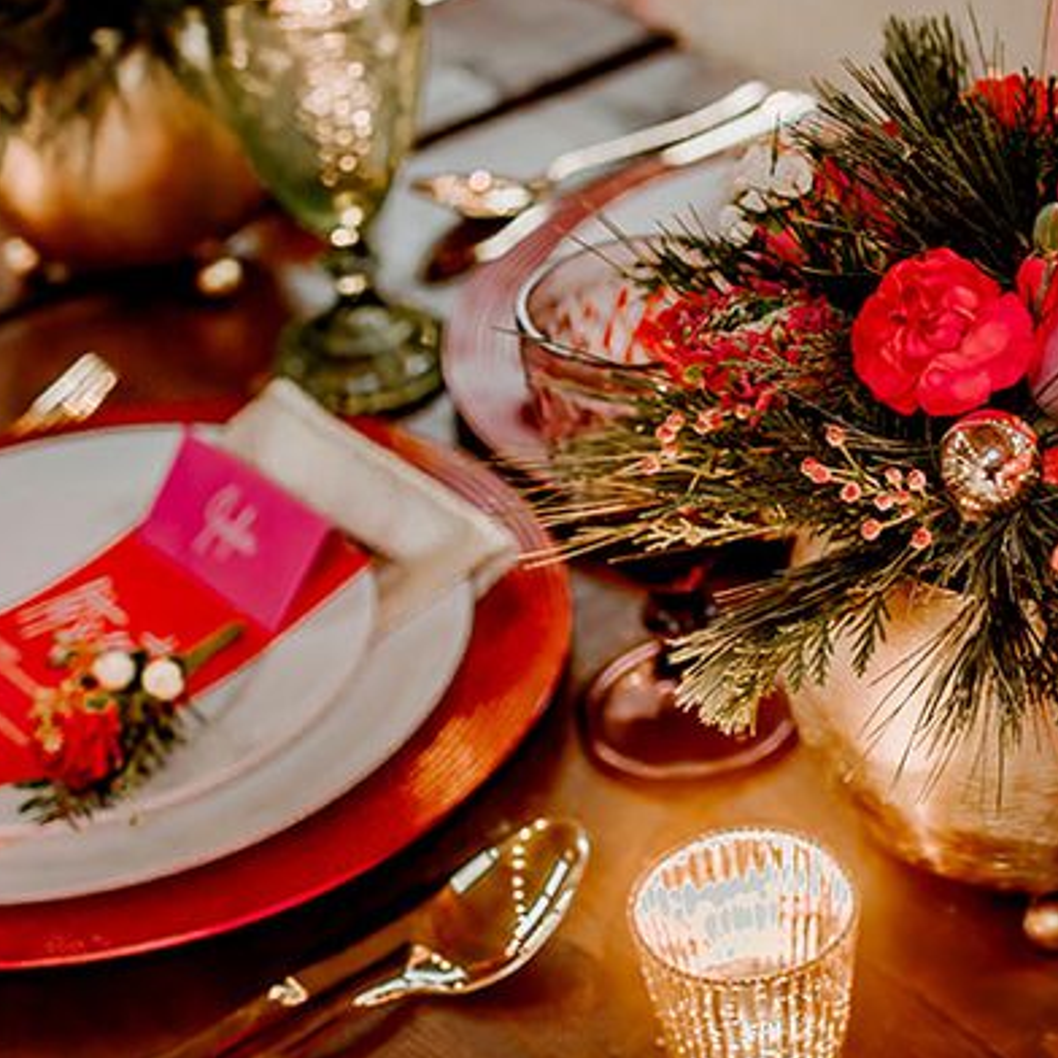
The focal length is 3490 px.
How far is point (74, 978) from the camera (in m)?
0.92
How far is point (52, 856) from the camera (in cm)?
93.3
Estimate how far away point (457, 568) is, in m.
1.01
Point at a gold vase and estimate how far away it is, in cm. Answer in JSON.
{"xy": [1024, 773], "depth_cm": 88.8}
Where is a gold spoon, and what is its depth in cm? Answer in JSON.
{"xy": [422, 967], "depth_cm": 91.5}
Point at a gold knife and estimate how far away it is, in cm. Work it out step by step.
Location: (667, 160)
Opposite edges: (419, 271), (811, 98)
Apparent size = sqrt((811 - 419)**2 + (271 - 98)**2) = 428 px
Actual size ~ 15.4 cm
Distance from the camera = focal length * actual size / apparent size = 3490 * 15.4 / 428 = 125.6 cm
